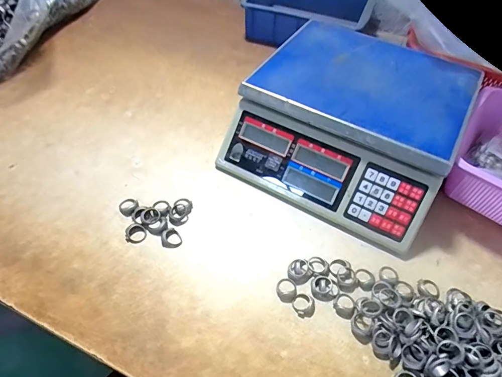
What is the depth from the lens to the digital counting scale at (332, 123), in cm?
51.5
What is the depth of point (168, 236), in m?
0.441
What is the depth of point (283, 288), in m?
0.406
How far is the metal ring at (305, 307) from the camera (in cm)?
39.7
